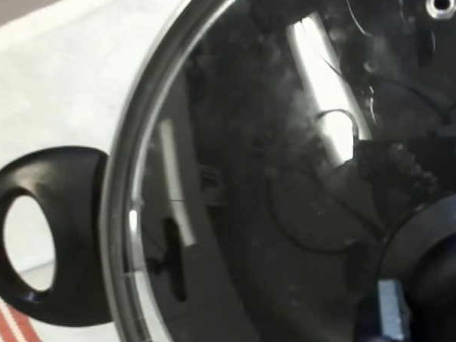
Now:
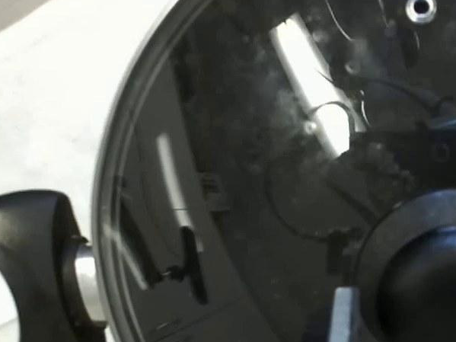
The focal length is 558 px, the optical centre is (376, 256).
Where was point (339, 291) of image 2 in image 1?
moved
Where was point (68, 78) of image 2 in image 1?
[112, 50]
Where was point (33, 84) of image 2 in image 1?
[79, 53]
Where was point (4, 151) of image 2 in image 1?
[47, 111]
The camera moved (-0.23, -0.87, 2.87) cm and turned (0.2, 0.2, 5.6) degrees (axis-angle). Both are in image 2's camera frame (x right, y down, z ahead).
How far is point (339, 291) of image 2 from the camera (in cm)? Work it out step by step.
Match in image 1: it moved, so can't triangulate
Depth ~ 15.5 cm
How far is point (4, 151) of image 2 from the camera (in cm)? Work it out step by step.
Match in image 1: (47, 111)
Lens distortion: small
Without the rotation = (47, 111) rotated by (-0.2, -0.2, -5.6) degrees = (32, 146)
Shift in x = 32 - 4 = 28 px
Pixels from centre = 32 - 376 = -344 px
Depth = (focal length * move right - pixels from centre * move ahead) / shift = (558 * (-0.23) - (-344) * 2.87) / 28 = (-128.34 - (-987.28)) / 28 = 858.94 / 28 = 30.7 cm
